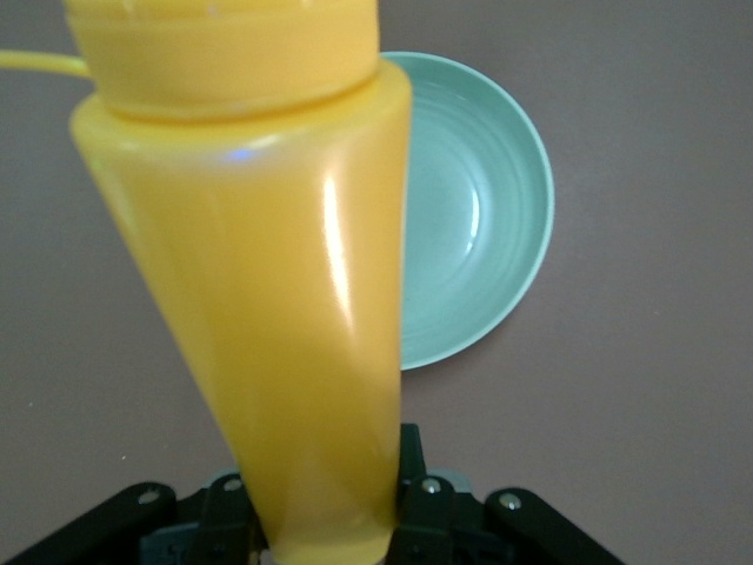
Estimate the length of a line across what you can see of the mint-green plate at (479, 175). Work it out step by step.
Physical span ~ 16.1 cm
Edges: (465, 66), (481, 337)
Span in pixels = sqrt((481 - 465)**2 + (337 - 66)**2) = 271 px
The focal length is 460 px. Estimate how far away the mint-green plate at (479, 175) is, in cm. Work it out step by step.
Distance from the camera = focal length * physical span / span in pixels = 460 * 16.1 / 271 = 27.3 cm
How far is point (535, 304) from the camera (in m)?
0.266
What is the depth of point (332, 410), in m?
0.078
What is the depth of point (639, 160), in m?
0.272
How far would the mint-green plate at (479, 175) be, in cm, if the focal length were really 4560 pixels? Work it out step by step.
Distance from the camera = focal length * physical span / span in pixels = 4560 * 16.1 / 271 = 270.9 cm
